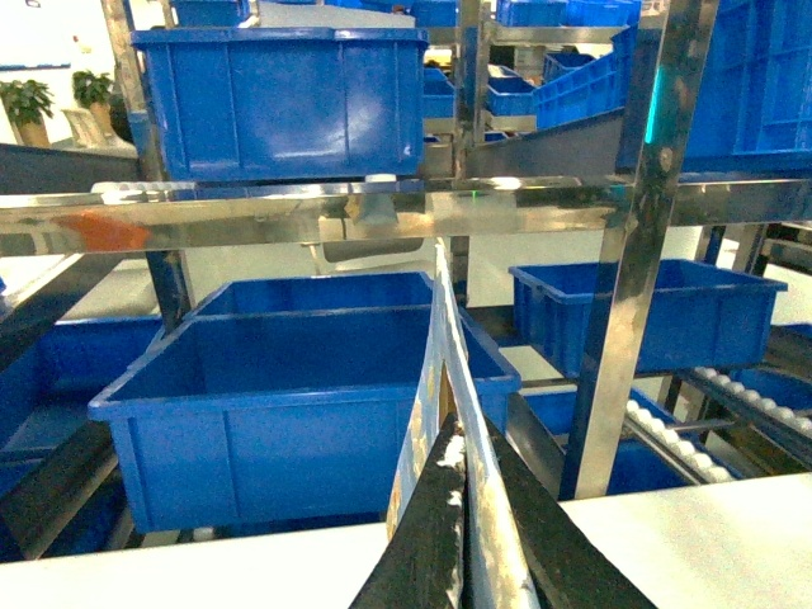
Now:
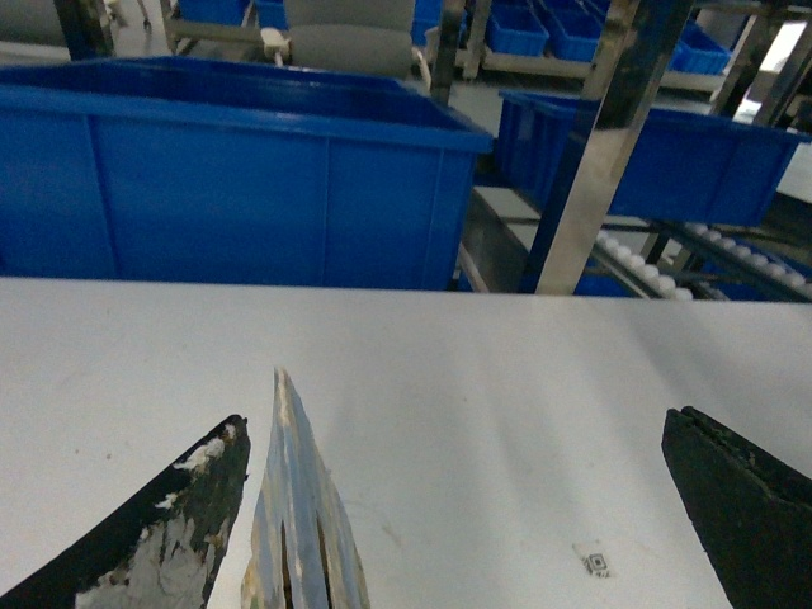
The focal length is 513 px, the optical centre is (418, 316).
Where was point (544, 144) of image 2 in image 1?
[557, 321]
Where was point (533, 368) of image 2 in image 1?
hidden
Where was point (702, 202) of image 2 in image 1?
[705, 350]
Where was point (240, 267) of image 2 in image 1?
[333, 500]
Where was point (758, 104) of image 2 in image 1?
[736, 243]
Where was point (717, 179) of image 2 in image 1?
[714, 329]
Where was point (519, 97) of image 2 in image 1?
[528, 278]
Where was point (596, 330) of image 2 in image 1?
[634, 530]
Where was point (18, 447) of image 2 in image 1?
out of view
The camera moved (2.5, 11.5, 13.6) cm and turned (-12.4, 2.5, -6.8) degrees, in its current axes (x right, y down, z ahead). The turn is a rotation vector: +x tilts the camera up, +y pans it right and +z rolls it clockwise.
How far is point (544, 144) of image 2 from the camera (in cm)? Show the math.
In image 1: (557, 321)
Lens distortion: small
Corrected for the turn = (557, 321) rotated by (12.4, -2.5, 6.8) degrees = (541, 225)
Parallax in y = 225 - 144 = 81 px
Pixels from centre = 225 - 316 = -91 px
Depth = (focal length * move down - pixels from centre * move ahead) / parallax = (513 * 11.5 - (-91) * 13.6) / 81 = (5899.5 - (-1237.6)) / 81 = 7137.1 / 81 = 88.1 cm
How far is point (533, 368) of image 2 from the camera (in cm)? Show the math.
In image 1: hidden, so can't triangulate
Depth by eye: about 39.4 cm
